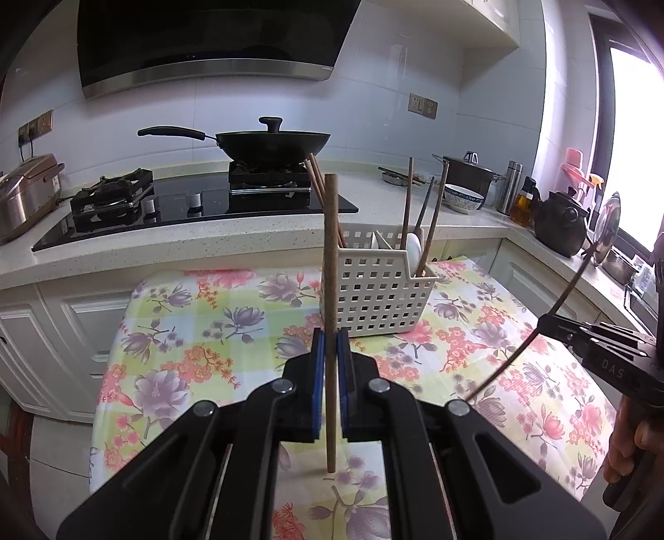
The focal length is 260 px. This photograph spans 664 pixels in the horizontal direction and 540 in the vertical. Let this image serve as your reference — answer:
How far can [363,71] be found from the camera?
2.633 ft

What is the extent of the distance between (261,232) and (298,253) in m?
0.090

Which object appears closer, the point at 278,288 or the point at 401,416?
the point at 401,416

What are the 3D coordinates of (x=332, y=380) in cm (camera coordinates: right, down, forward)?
(0.1, 5.5, 12.4)

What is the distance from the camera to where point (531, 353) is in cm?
35.1

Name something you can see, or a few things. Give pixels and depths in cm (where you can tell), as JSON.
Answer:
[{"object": "brown wooden chopstick", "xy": [330, 258]}, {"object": "rice cooker", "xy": [25, 195]}, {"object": "white perforated basket", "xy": [382, 291], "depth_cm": 32.1}, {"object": "floral tablecloth", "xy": [199, 316], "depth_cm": 36.1}, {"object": "white spoon", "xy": [414, 245], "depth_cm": 35.0}, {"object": "white countertop", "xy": [257, 233], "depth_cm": 41.1}]

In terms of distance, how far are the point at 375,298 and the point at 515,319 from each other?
0.360 metres

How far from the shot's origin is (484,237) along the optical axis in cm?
66.6

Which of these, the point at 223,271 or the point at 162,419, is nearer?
the point at 162,419

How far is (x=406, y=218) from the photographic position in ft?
1.110

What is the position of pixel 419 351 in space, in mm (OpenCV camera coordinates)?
(132, 116, 354)

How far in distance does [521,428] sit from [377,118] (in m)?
1.134

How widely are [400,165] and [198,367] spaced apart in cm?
116.0

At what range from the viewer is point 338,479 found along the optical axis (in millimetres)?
191

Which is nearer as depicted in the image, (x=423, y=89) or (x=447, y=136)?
(x=423, y=89)

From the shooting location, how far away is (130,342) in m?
0.285

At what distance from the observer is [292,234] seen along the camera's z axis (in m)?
0.438

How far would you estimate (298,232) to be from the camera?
43.9 centimetres
